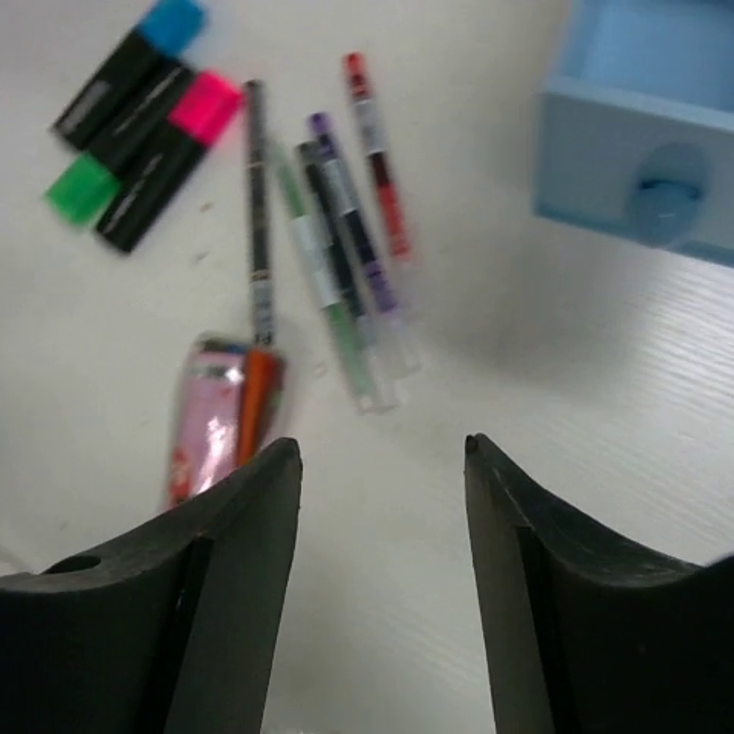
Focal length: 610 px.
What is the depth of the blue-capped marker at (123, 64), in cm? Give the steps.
Physical size ≈ 2.4 cm
Endpoints: (112, 53), (142, 83)
Size in the image = √((142 - 112)² + (83 - 53)²) = 42 px
Distance from the camera = focal length × physical size / size in the image = 610 × 2.4 / 42 = 34.9 cm
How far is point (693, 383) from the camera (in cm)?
26.1
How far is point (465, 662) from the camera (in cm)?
26.1
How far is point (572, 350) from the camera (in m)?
0.271
